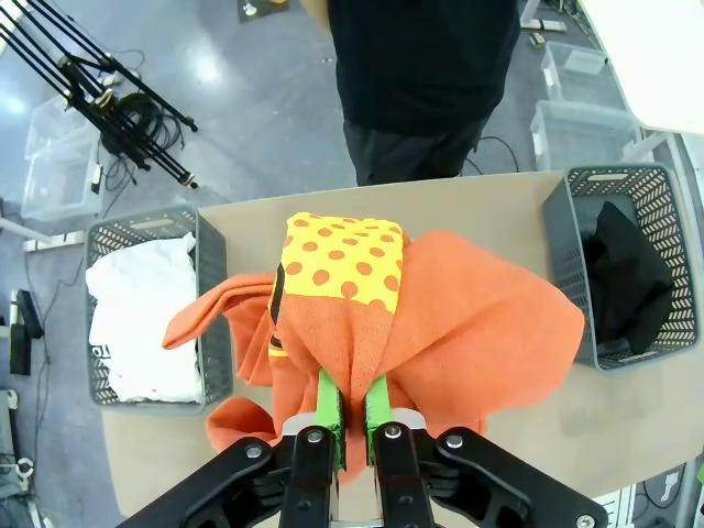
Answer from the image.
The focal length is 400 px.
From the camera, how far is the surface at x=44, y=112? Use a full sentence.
From the lens, the surface at x=44, y=112 is about 1.73 metres away.
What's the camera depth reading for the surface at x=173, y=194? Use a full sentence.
Relative to the camera, the surface at x=173, y=194 sits at a depth of 1.67 metres.
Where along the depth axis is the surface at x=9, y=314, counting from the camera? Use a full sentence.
Measured from the camera, the surface at x=9, y=314 is 1.65 metres away.
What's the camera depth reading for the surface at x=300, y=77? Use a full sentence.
Seen from the camera, the surface at x=300, y=77 lies at a depth of 1.72 metres.
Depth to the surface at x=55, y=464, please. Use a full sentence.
From where the picture was taken, the surface at x=55, y=464 is about 1.47 metres away.
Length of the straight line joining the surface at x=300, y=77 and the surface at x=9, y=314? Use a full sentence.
The distance from the surface at x=300, y=77 to the surface at x=9, y=314 is 2.08 metres.
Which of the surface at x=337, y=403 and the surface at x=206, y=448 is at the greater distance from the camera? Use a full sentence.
In terms of distance to the camera, between the surface at x=337, y=403 and the surface at x=206, y=448 the larger belongs to the surface at x=206, y=448.
